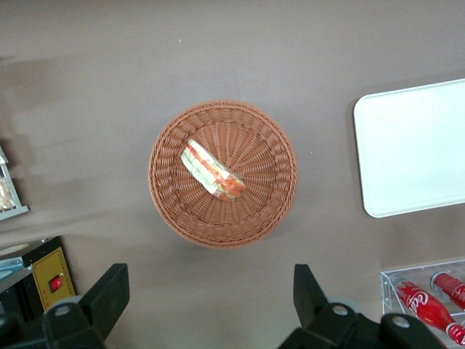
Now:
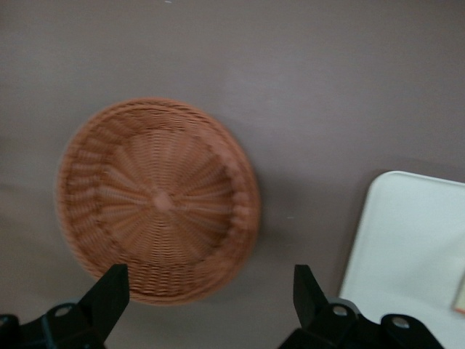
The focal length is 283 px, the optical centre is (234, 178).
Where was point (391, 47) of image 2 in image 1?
[332, 21]
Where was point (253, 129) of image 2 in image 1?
[266, 104]
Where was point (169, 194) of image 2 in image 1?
[227, 167]
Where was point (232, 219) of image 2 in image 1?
[276, 168]
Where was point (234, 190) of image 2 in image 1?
[270, 147]
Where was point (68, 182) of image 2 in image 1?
[157, 184]
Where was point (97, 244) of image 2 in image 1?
[189, 223]
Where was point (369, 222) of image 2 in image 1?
[361, 136]
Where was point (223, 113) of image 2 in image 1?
[242, 101]
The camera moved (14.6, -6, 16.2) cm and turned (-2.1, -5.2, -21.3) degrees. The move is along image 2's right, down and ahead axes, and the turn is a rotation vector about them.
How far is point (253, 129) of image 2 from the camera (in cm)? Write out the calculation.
Match in image 1: (266, 104)
Lens distortion: small
Corrected for the turn = (266, 104) rotated by (2.1, 5.2, 21.3) degrees = (320, 114)
Shift in x = 320 - 253 = 67 px
Pixels from centre = 320 - 234 = 86 px
Depth = (focal length × move right - pixels from centre × move ahead) / shift = (283 × 14.6 - 86 × 16.2) / 67 = (4131.8 - 1393.2) / 67 = 2738.6 / 67 = 40.9 cm
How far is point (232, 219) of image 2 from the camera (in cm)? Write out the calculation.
Match in image 1: (276, 168)
Lens distortion: small
Corrected for the turn = (276, 168) rotated by (2.1, 5.2, 21.3) degrees = (305, 179)
Shift in x = 305 - 232 = 73 px
Pixels from centre = 305 - 234 = 71 px
Depth = (focal length × move right - pixels from centre × move ahead) / shift = (283 × 14.6 - 71 × 16.2) / 73 = (4131.8 - 1150.2) / 73 = 2981.6 / 73 = 40.8 cm
